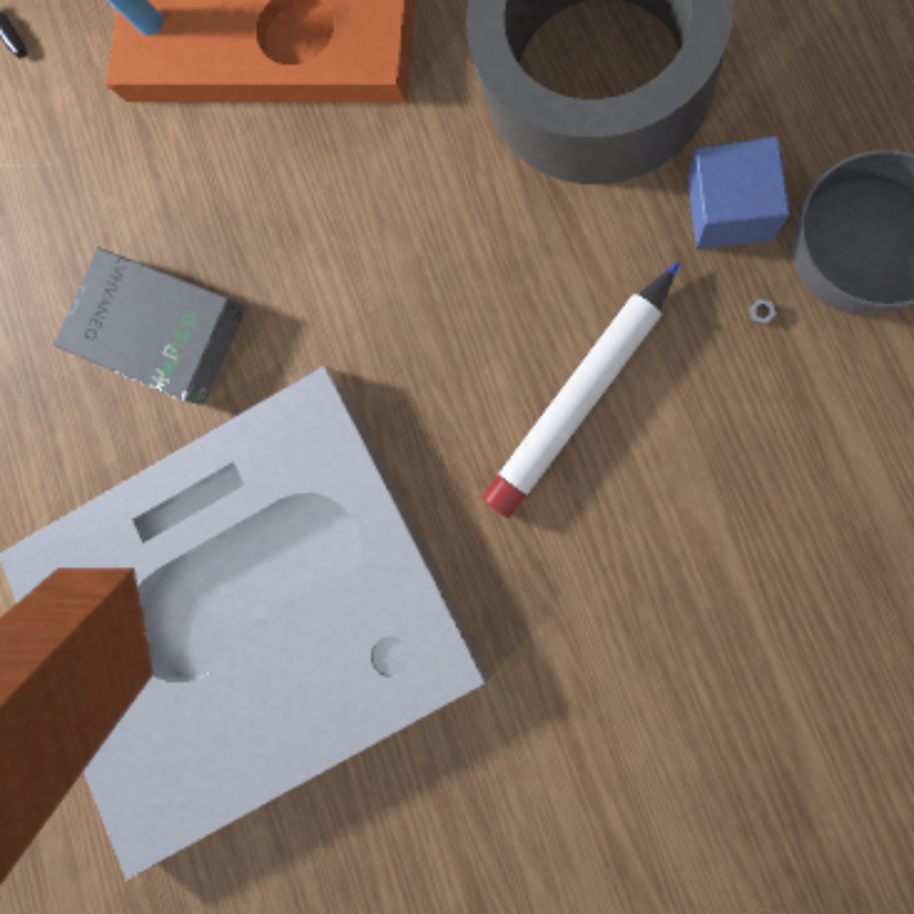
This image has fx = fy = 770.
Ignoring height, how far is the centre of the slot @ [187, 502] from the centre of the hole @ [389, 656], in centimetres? 11.2 centimetres
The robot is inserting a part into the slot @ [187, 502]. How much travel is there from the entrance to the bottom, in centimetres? 0.9 centimetres
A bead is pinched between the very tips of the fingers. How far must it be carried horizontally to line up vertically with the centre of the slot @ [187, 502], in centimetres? 17.4 centimetres
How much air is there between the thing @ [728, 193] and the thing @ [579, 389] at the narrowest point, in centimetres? 1.2 centimetres
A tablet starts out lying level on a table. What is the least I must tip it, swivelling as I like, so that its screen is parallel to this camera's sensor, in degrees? 12°
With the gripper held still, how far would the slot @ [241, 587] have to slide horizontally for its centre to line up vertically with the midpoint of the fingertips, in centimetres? 14.9 centimetres
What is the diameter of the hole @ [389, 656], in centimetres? 1.6 centimetres
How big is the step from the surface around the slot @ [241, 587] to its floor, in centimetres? 1.3 centimetres
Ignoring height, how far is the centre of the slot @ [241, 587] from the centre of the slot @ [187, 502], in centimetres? 4.5 centimetres
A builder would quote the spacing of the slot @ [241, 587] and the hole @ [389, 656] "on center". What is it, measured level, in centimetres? 7.1 centimetres
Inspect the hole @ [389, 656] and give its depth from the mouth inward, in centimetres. 0.3 centimetres
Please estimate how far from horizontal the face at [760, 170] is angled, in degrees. 0°
